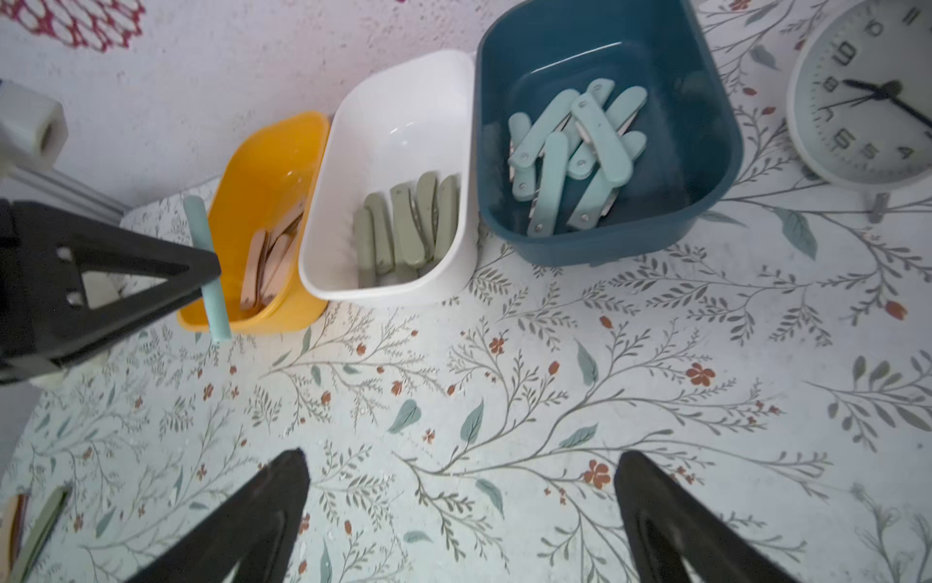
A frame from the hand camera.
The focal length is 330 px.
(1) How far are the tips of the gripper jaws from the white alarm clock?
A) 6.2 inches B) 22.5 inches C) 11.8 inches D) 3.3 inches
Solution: C) 11.8 inches
